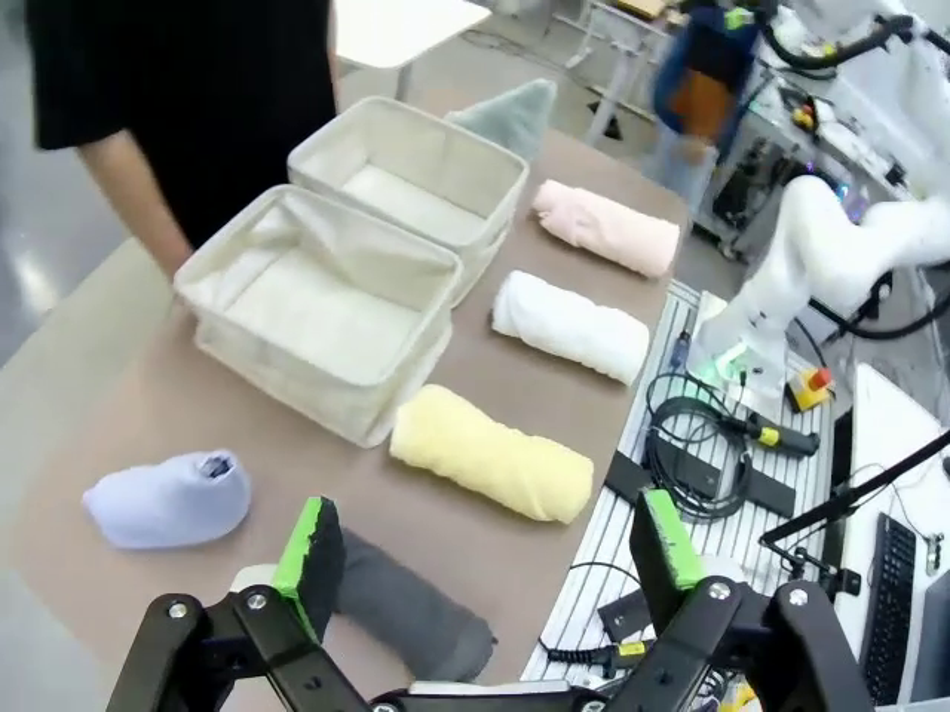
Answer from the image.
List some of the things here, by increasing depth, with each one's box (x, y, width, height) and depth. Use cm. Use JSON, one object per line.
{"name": "light blue rolled cloth", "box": [82, 451, 169, 98], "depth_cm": 39.7}
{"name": "dark gray rolled towel", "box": [337, 528, 159, 154], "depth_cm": 45.4}
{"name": "yellow rolled towel", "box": [390, 384, 204, 140], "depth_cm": 56.8}
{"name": "black keyboard", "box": [861, 513, 55, 193], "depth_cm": 63.9}
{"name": "white rolled towel", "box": [493, 271, 157, 115], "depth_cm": 68.4}
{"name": "white fabric basket", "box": [175, 185, 287, 263], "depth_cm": 69.3}
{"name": "pink rolled towel", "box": [533, 179, 147, 98], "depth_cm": 81.7}
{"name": "white fabric basket", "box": [288, 98, 240, 206], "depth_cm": 82.9}
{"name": "pale green cloth", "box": [445, 79, 112, 83], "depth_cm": 85.3}

